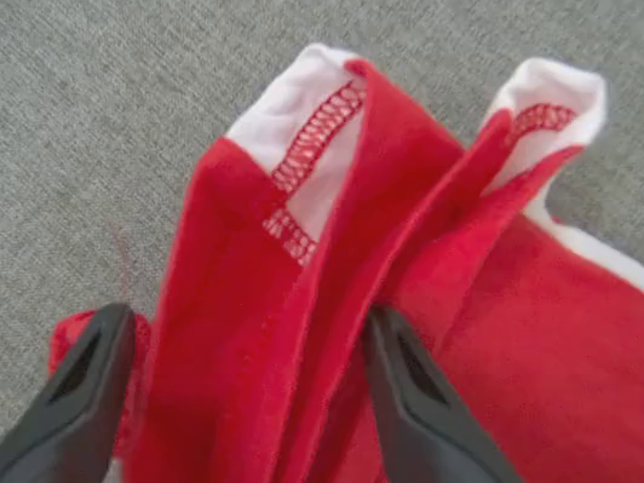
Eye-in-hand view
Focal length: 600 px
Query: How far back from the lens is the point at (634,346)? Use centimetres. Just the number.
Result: 14.3
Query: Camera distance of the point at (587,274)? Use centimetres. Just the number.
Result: 14.8
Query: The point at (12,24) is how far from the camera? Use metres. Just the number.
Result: 0.157
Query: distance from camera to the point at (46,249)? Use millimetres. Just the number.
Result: 154
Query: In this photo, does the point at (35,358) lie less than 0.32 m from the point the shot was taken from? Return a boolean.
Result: True
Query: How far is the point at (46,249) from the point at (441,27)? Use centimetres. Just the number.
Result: 12.1
